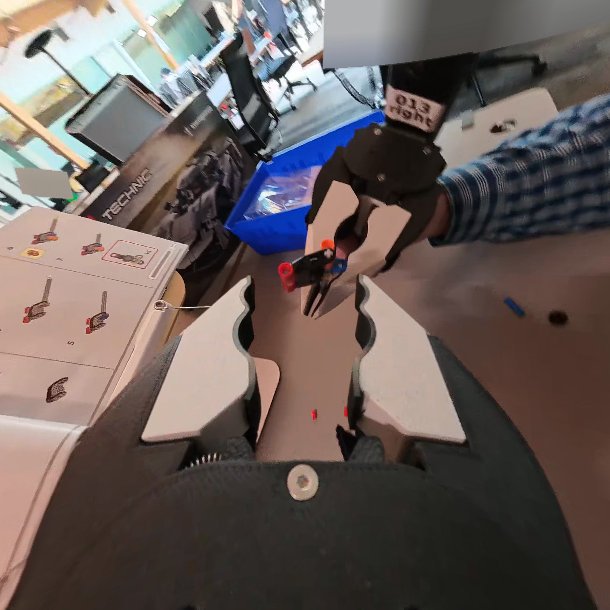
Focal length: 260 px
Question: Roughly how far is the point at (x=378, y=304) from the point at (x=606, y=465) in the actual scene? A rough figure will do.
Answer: ~0.24 metres

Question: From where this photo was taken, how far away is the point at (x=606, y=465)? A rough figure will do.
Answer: ~0.19 metres

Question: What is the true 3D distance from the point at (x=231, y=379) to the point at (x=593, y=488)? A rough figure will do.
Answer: ~0.28 metres

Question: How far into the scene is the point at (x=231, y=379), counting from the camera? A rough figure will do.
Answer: ~0.07 metres

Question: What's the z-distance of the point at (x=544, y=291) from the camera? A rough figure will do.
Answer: ~0.27 metres

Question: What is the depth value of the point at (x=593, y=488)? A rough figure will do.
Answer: ~0.19 metres

